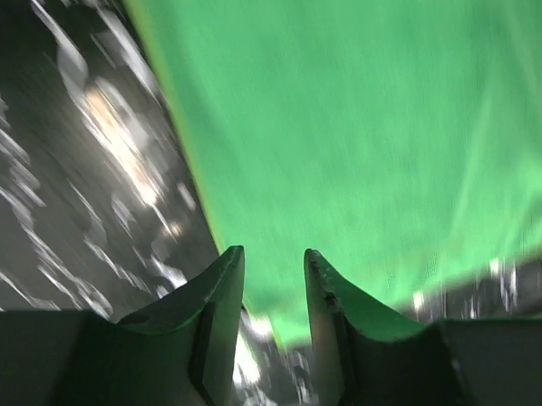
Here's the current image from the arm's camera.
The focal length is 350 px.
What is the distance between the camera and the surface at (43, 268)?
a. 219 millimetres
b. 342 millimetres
a
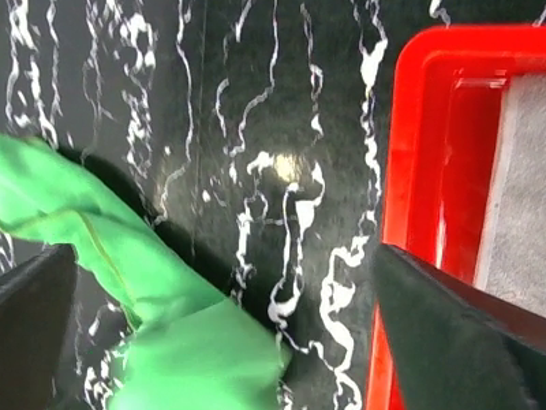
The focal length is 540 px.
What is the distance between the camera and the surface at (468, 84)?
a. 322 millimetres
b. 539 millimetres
a
